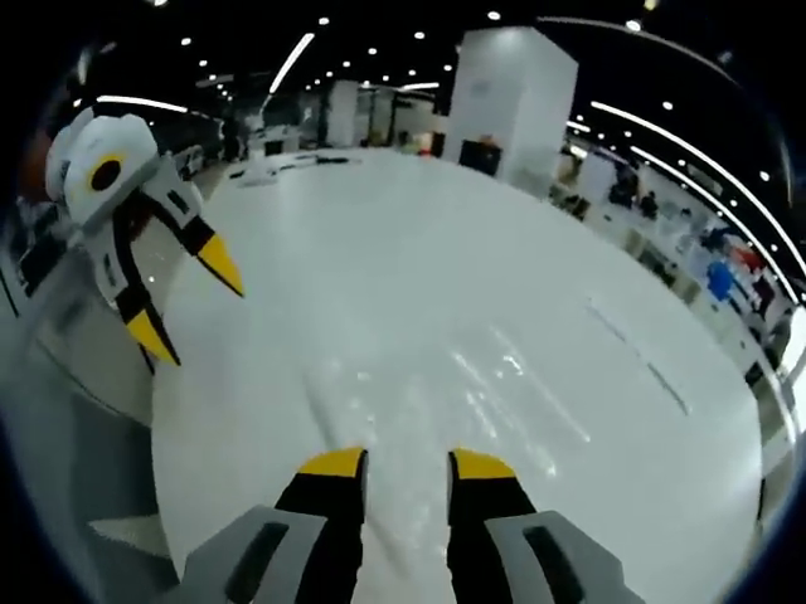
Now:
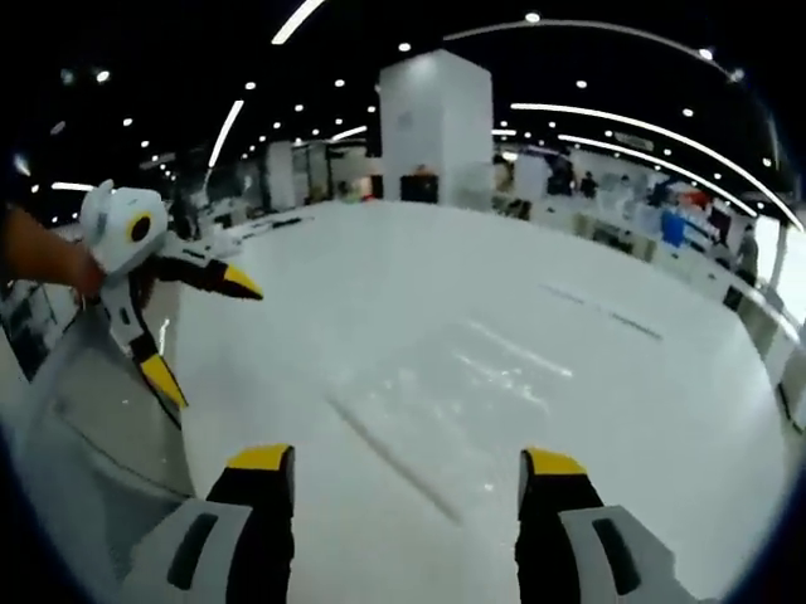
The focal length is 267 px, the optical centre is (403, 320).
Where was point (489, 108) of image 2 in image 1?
[569, 99]
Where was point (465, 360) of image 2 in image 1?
[470, 378]
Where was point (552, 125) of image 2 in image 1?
[627, 134]
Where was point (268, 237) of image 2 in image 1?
[309, 172]
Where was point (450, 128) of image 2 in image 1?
[525, 107]
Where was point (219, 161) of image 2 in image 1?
[281, 89]
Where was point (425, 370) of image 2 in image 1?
[422, 379]
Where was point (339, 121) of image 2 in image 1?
[412, 72]
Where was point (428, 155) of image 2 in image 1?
[498, 128]
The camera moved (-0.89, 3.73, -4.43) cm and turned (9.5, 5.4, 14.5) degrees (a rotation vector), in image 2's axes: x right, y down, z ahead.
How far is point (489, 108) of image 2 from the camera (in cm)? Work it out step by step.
Same point in image 1: (569, 99)
Lens distortion: too large to triangulate
Depth by eye ≈ 207.4 cm
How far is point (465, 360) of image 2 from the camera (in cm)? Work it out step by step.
Same point in image 1: (470, 378)
Lens distortion: small
With the camera's turn undone = (470, 378) rotated by (-9.5, -5.4, -14.5) degrees = (465, 408)
Disparity in y = 408 − 360 = 48 px
Pixels from centre = 408 − 320 = 88 px
Depth = (focal length × move down − pixels from centre × move ahead) / disparity = (267 × 3.73 − 88 × (-4.43)) / 48 = (995.91 − (-389.84)) / 48 = 1385.75 / 48 = 28.9 cm
